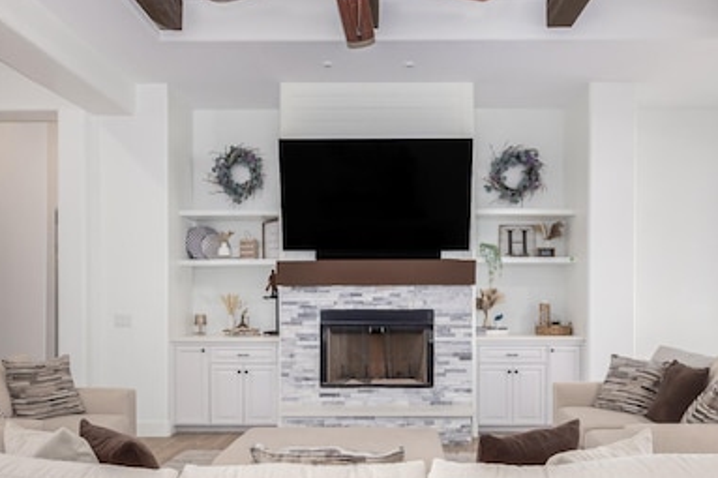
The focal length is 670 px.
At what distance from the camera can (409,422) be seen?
17.8ft

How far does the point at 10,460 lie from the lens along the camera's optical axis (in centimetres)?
162

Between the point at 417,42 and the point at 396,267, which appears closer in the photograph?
the point at 417,42

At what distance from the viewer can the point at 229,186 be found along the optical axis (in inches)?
244

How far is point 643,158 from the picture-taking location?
244 inches

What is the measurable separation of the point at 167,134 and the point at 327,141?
1.36 meters

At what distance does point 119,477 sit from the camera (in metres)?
1.59

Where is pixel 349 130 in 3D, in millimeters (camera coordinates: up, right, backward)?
(911, -76, -5803)

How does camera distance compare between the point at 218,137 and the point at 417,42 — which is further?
the point at 218,137

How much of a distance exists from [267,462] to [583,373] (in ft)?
14.0

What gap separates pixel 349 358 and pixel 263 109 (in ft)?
8.14

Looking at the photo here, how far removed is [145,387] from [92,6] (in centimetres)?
301

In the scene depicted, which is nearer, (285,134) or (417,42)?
(417,42)

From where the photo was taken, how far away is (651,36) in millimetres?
4589

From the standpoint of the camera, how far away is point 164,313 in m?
5.67

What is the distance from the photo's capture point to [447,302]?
560cm

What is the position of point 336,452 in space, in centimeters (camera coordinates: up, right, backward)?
(-62, -7, -189)

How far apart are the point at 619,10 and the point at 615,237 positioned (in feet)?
5.85

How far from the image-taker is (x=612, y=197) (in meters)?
5.51

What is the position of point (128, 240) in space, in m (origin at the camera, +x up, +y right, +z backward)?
(-0.03, -1.95, -5.75)

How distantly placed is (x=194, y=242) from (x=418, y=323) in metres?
2.21
